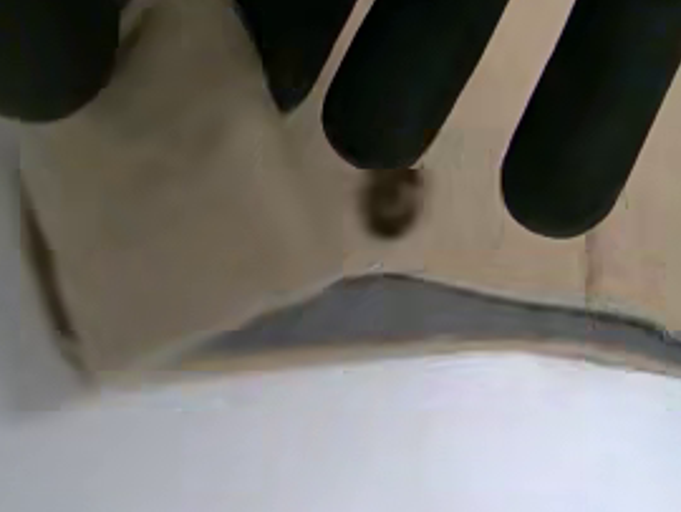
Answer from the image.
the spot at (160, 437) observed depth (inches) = 7.8
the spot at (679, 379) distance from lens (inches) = 12.9
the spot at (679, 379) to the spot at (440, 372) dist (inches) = 4.5
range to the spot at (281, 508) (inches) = 8.4
